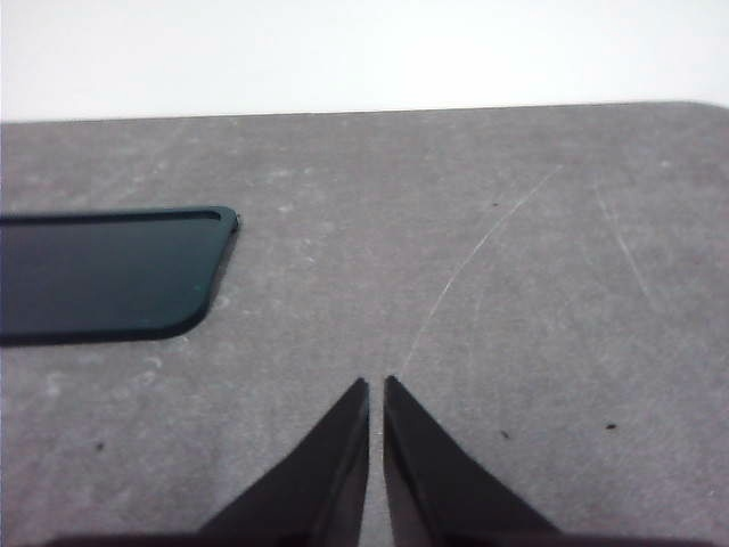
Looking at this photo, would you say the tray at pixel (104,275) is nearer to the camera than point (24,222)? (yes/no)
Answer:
Yes.
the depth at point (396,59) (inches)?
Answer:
25.7 in.
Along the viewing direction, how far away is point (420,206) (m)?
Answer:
0.456 m.
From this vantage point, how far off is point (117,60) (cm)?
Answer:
63.8 cm.
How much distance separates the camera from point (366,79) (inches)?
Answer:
26.1 in.
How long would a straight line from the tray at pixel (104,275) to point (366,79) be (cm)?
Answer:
43.0 cm.
